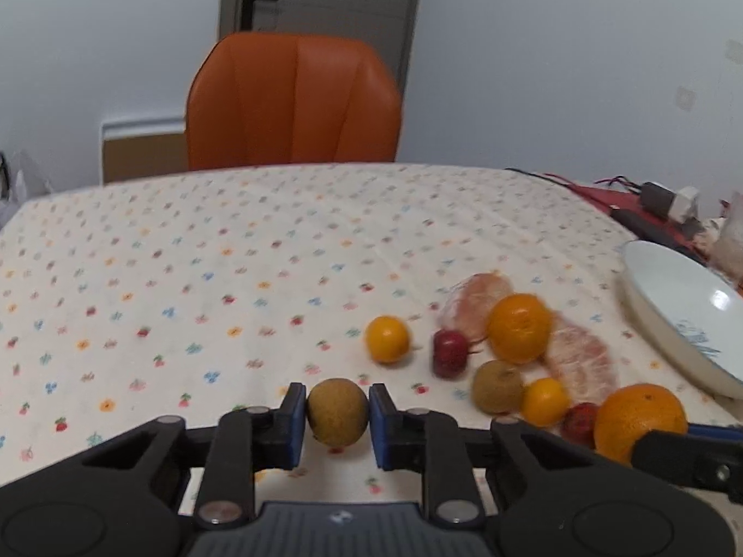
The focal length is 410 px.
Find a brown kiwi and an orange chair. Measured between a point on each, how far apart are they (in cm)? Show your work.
Brown kiwi: at (337, 427), depth ≈ 13.6 cm
Orange chair: at (293, 102), depth ≈ 85.3 cm
Gap in the image plane ≈ 50.3 cm
Depth gap = 85.3 - 13.6 = 71.7 cm
Straight-line distance = √(gap in the image plane² + depth gap²) = √(50.3² + 71.7²) = 87.6 cm
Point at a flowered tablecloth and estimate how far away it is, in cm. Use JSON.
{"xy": [154, 288], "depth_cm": 23.8}
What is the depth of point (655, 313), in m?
0.213
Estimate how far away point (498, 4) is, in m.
1.065
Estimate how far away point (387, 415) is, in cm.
11.5
